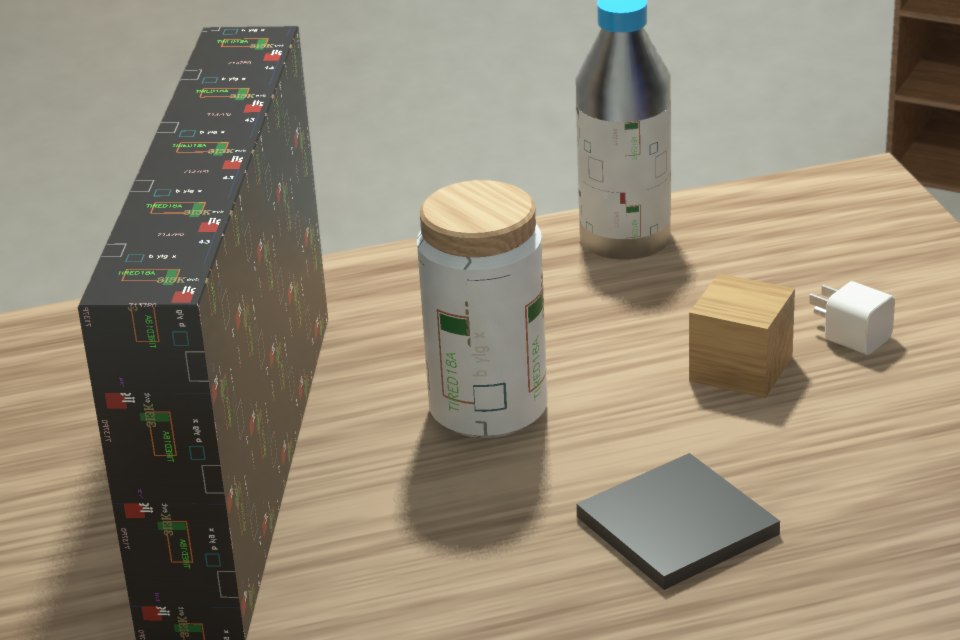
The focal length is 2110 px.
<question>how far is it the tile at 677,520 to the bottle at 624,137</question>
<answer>29.5 centimetres</answer>
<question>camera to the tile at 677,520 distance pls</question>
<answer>109.4 centimetres</answer>
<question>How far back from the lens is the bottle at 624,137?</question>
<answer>129.5 centimetres</answer>
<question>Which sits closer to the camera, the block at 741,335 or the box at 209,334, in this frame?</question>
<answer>the box</answer>
